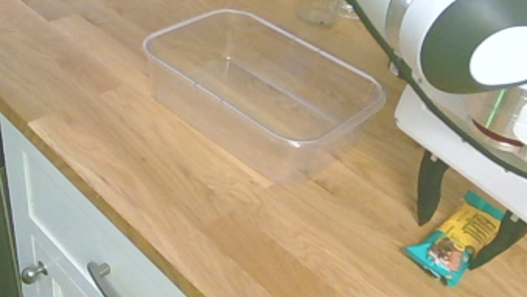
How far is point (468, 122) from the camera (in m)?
0.53
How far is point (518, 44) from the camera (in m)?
0.38
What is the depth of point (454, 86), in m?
0.40
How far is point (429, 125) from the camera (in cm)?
56.2
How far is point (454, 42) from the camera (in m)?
0.37
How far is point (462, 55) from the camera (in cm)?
37.6
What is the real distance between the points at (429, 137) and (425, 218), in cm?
10.7
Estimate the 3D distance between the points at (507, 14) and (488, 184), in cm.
21.3
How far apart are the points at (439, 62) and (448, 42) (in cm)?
1.6
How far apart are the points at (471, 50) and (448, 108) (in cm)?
17.8
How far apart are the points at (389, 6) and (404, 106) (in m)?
0.19
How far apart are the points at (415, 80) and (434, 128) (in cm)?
4.8
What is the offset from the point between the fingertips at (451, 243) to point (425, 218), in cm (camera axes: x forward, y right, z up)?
1.7, -2.1, 2.3
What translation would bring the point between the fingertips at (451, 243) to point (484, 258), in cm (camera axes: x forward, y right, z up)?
-4.4, 1.2, -0.6
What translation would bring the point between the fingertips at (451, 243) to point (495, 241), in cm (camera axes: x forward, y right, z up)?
-6.2, 1.4, 1.4
